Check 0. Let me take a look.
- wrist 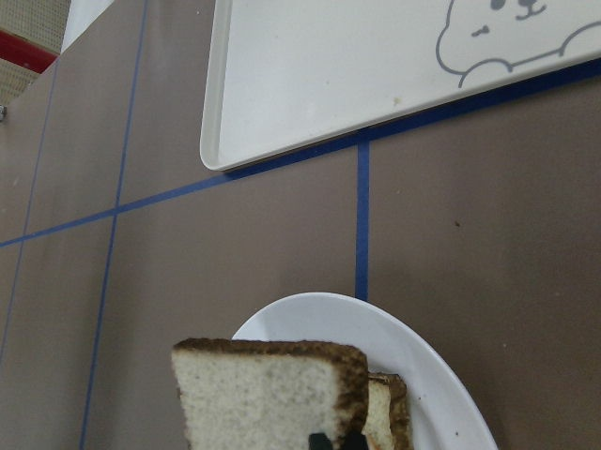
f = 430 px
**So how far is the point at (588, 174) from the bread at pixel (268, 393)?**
0.188 metres.

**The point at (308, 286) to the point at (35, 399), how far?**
0.566 metres.

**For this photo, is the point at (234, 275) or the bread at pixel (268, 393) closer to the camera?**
The bread at pixel (268, 393).

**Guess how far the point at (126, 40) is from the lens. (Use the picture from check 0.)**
0.688 metres.

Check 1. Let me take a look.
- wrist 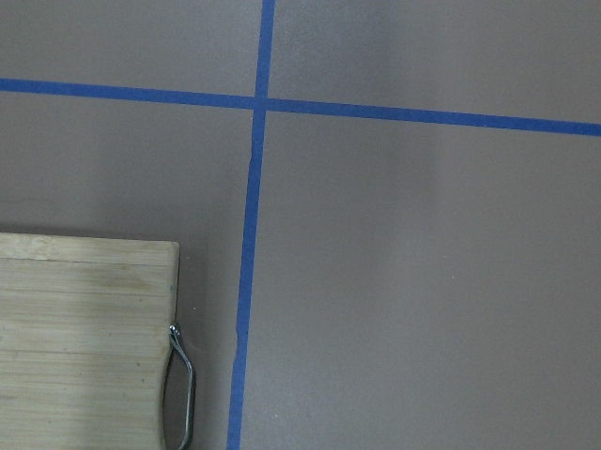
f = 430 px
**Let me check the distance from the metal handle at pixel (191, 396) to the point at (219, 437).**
0.039 metres.

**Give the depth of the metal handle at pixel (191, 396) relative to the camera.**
0.339 metres.

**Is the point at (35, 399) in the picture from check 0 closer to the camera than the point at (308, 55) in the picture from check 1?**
No.

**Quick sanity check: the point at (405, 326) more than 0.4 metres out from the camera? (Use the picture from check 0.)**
No.

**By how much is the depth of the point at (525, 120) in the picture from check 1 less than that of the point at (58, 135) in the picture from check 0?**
0.478 metres.

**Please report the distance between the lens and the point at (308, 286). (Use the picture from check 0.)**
0.326 metres.

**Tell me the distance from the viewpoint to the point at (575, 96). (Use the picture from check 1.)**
0.364 metres.

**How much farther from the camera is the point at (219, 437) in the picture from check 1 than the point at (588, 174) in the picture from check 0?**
0.124 metres.

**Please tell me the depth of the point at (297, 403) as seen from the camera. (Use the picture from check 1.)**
0.345 metres.

